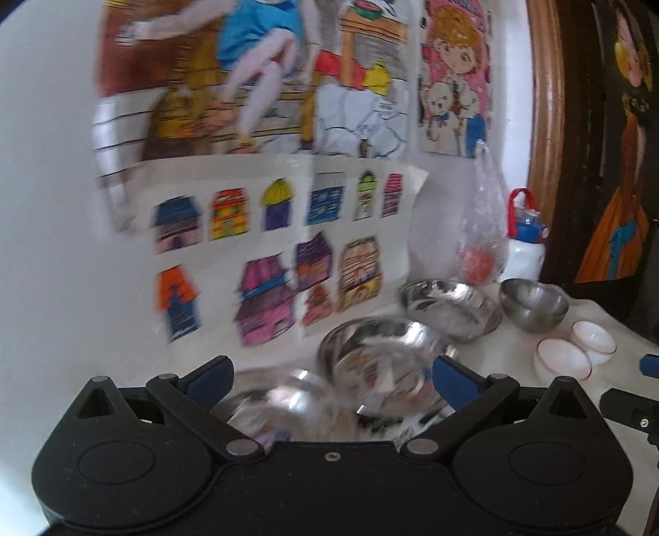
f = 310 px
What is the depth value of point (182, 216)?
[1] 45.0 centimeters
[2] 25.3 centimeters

2

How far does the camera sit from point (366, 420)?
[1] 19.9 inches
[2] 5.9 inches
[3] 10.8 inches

3

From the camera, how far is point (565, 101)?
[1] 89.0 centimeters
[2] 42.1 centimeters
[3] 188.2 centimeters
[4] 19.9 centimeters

2

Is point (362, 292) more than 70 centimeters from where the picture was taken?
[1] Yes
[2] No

2

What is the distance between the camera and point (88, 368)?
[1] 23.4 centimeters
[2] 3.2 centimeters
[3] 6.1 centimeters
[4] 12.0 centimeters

1

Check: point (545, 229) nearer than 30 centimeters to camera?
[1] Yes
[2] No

2

